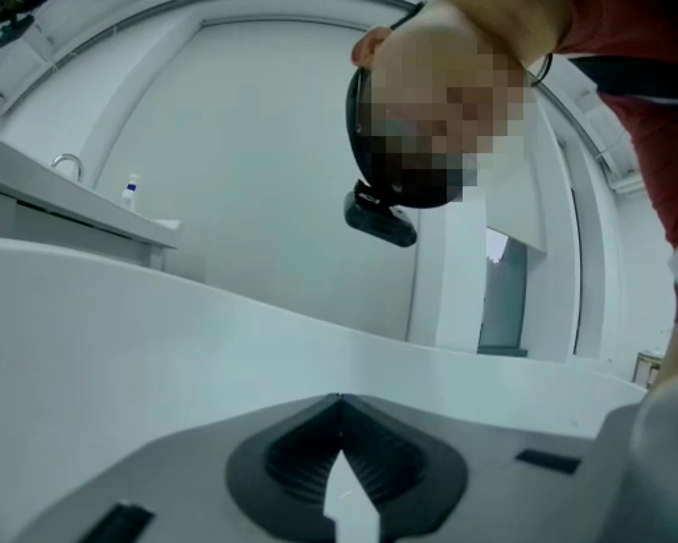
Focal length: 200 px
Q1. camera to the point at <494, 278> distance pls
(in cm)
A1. 114.4 cm

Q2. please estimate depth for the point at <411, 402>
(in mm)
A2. 540 mm

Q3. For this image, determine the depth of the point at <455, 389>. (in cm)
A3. 56.4 cm

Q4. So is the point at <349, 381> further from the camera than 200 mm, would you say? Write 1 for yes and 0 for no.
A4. 1

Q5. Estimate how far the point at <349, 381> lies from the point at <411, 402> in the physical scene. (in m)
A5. 0.231 m

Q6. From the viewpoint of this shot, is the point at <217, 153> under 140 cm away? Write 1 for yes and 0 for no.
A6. 1

